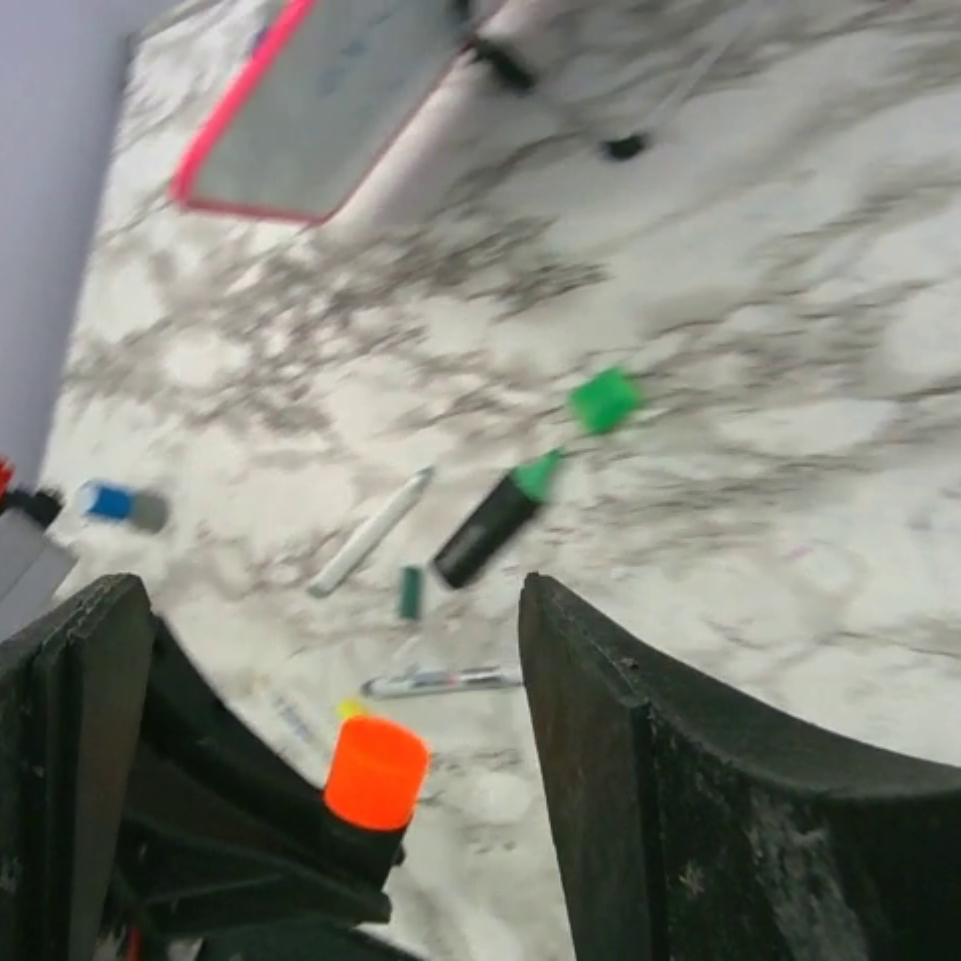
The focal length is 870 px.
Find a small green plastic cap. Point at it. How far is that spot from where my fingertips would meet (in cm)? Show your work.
Where the fingertips would meet: pixel (330, 596), depth ≈ 14.9 cm
Small green plastic cap: pixel (607, 399), depth ≈ 44.6 cm
Ahead = object depth - fingertip depth = 44.6 - 14.9 = 29.7 cm
Right of the fingertips ≈ 13.2 cm
Down from the fingertips ≈ -6.3 cm
Total distance = √(ahead² + right² + down²) = √(29.7² + 13.2² + (-6.3)²) = 33.1 cm
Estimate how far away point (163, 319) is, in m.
0.743
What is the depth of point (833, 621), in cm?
36.9
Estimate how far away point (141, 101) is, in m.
0.850
